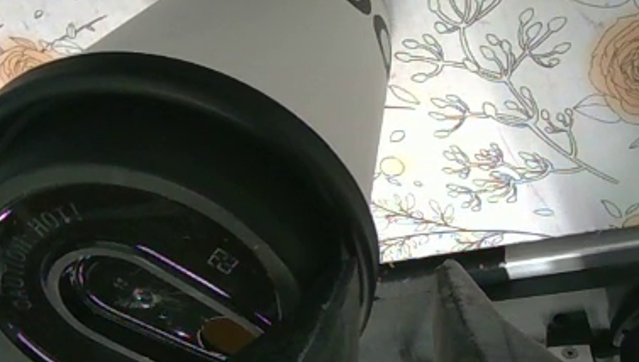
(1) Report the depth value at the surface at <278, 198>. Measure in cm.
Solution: 13.3cm.
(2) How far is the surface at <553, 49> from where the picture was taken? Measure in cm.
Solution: 22.7cm.
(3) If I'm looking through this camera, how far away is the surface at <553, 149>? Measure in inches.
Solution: 9.8in.
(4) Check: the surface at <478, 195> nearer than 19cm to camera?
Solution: No.
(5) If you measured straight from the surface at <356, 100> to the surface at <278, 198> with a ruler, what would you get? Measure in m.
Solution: 0.042m.
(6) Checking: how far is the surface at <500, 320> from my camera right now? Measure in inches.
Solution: 4.2in.
